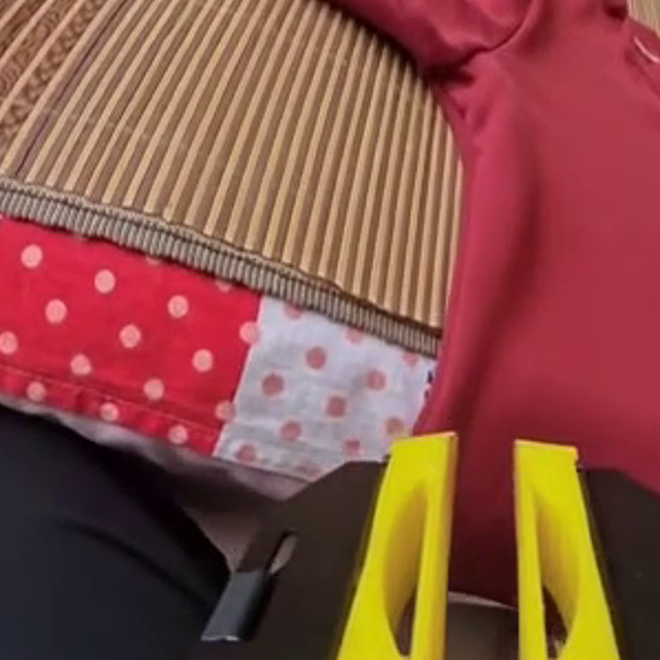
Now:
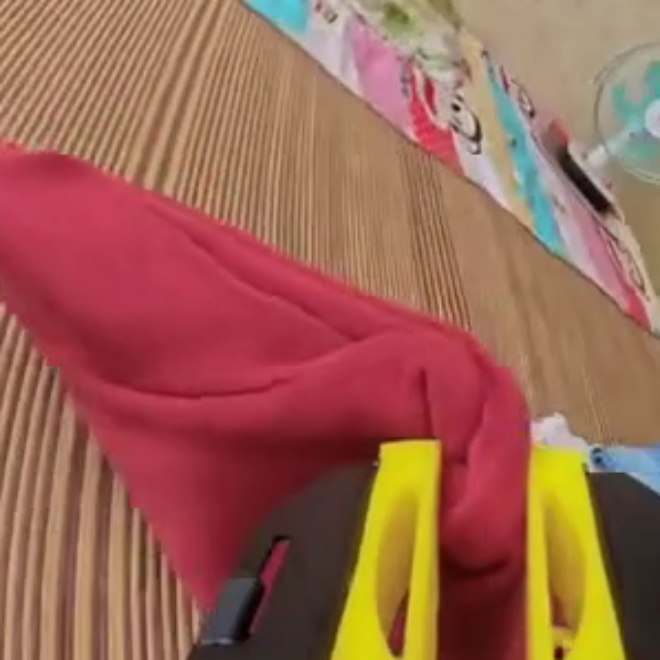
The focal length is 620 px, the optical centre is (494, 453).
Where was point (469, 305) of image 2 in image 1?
out of view
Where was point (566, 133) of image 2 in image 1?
out of view
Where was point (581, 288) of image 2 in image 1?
out of view
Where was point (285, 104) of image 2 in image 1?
out of view
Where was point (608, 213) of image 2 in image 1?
out of view
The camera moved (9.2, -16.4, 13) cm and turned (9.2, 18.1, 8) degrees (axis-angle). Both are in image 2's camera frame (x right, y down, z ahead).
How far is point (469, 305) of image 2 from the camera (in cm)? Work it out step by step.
In image 1: out of view, so can't triangulate
Depth ≈ 74.6 cm
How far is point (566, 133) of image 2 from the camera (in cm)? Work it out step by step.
In image 1: out of view, so can't triangulate
Depth ≈ 170.4 cm
